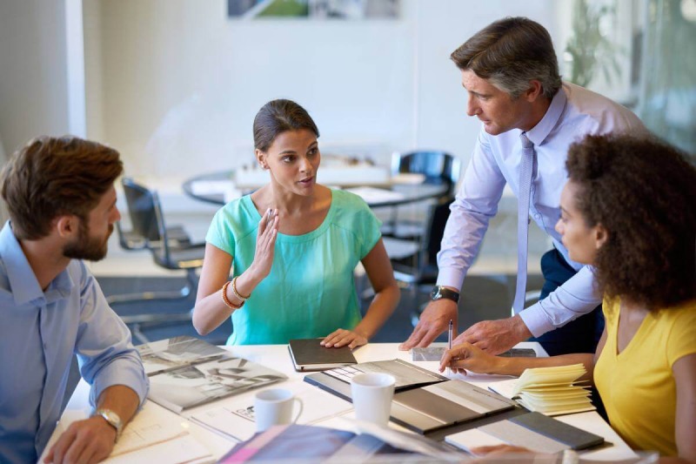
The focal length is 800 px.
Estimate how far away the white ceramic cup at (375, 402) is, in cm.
139.7
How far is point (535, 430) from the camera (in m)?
1.448
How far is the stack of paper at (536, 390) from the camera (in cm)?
162.8
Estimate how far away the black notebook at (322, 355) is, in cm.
191.7
